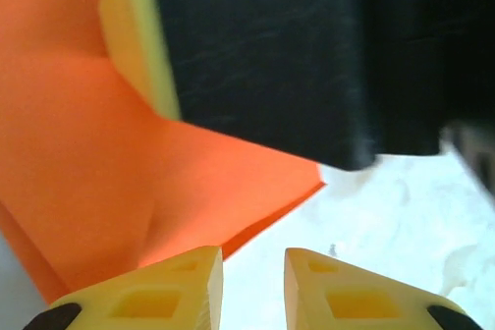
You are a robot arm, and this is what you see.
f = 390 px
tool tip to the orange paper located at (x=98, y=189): 4 cm
